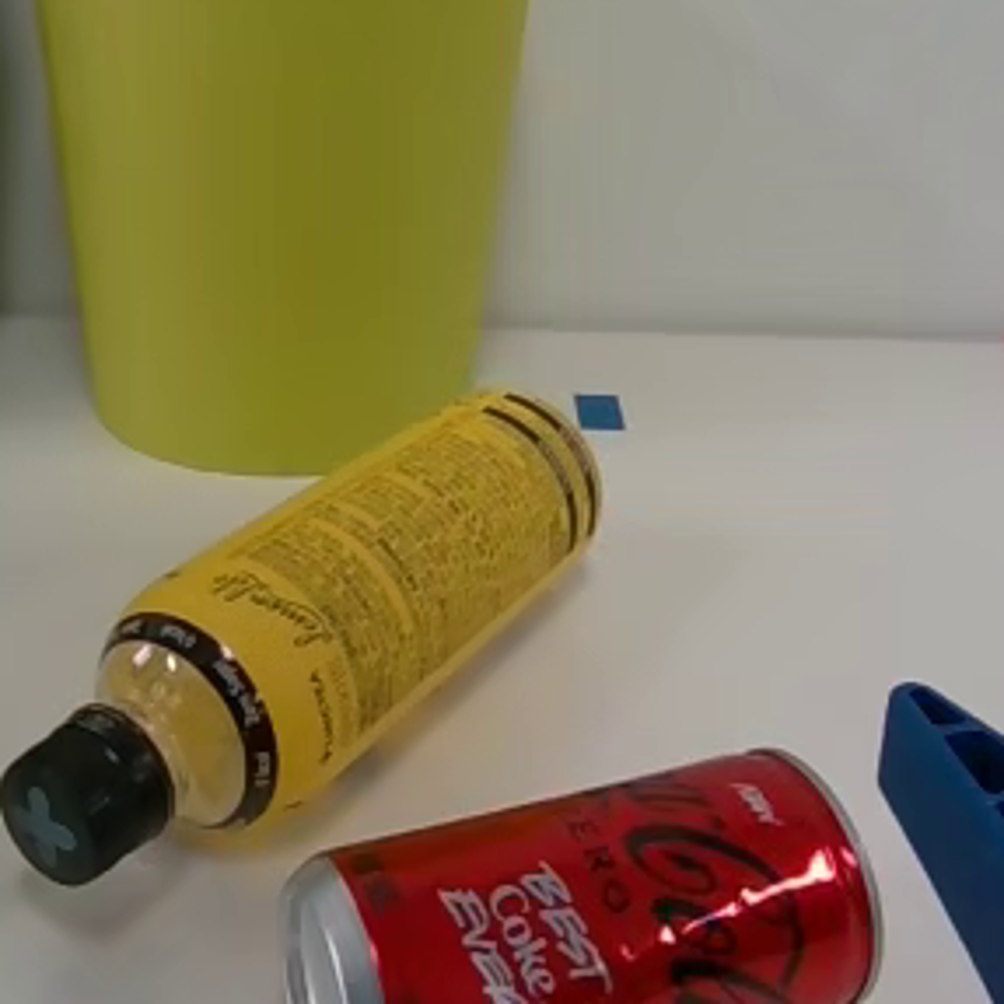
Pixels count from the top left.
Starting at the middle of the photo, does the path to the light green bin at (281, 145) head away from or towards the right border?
away from
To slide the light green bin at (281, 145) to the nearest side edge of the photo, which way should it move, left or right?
left
